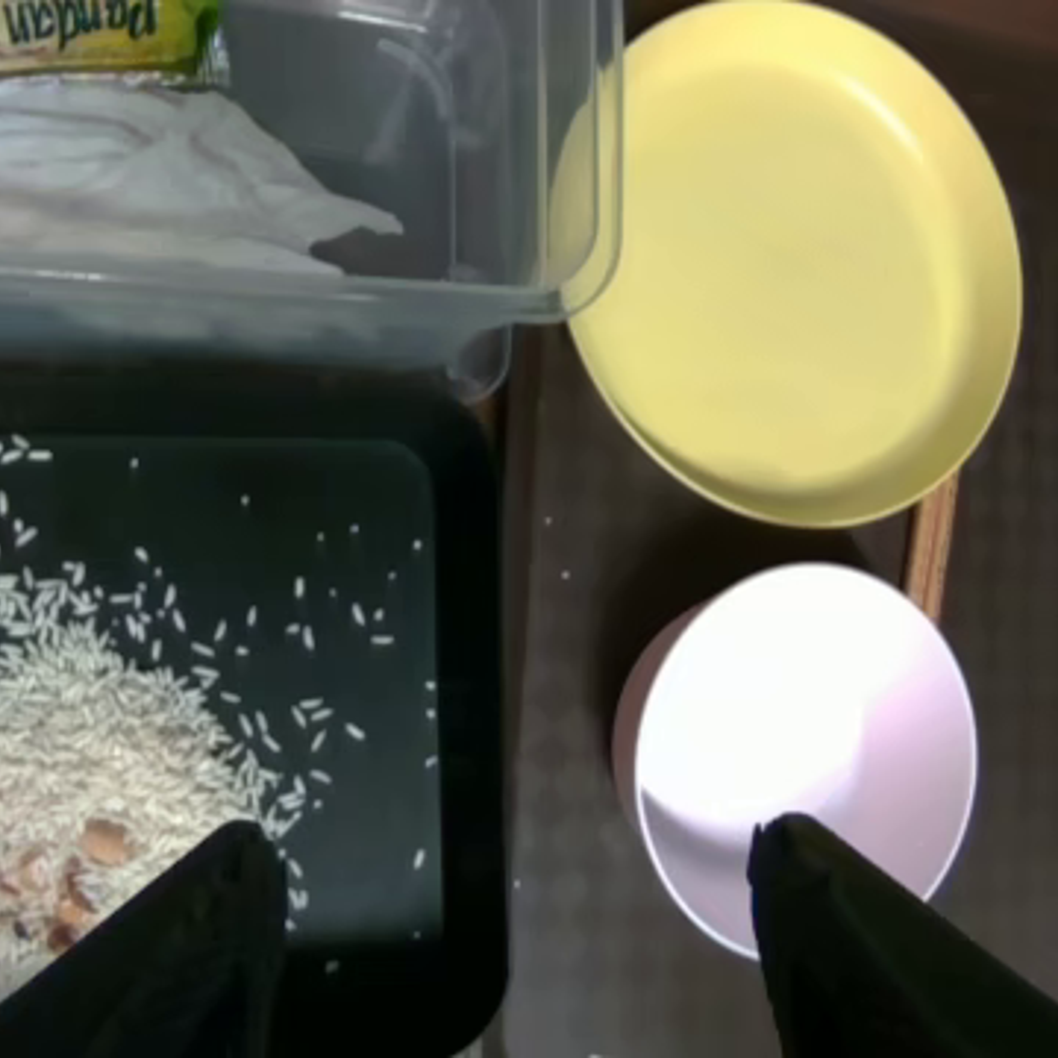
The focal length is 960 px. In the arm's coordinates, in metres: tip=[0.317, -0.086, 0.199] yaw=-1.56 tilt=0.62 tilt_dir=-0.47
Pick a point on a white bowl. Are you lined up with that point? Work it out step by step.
White bowl: at (797, 695)
Spot straight below the gripper: (291, 693)
Offset right in the image ≈ 0.174 m
Offset up in the image ≈ -0.002 m
Image right, in the arm's axes = (cos(yaw), sin(yaw)) = (cos(-1.56), sin(-1.56)) = (0.011, -1.000)
Image up, in the arm's axes = (-sin(yaw), cos(yaw)) = (1.000, 0.011)
Move = offset right * image right + offset up * image up = 0.174 * (0.011, -1.000) + (-0.002) * (1.000, 0.011) = (0.000, -0.174) m
New position = tip + move = (0.317, -0.086) + (0.000, -0.174) = (0.317, -0.260) m
Distance to move = sqrt(0.000^2 + (-0.174)^2) = 0.174 m
Lined up (within 0.02 m)? 0.174 >= 0.02, so no
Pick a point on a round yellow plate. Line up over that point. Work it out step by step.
Round yellow plate: at (797, 327)
Spot straight below the gripper: (291, 693)
Offset right in the image ≈ 0.176 m
Offset up in the image ≈ 0.131 m
Image right, in the arm's axes = (cos(yaw), sin(yaw)) = (cos(-1.56), sin(-1.56)) = (0.011, -1.000)
Image up, in the arm's axes = (-sin(yaw), cos(yaw)) = (1.000, 0.011)
Move = offset right * image right + offset up * image up = 0.176 * (0.011, -1.000) + 0.131 * (1.000, 0.011) = (0.133, -0.175) m
New position = tip + move = (0.317, -0.086) + (0.133, -0.175) = (0.450, -0.261) m
Distance to move = sqrt(0.133^2 + (-0.175)^2) = 0.220 m
Already lined up (within 0.02 m)? 0.220 >= 0.02, so no
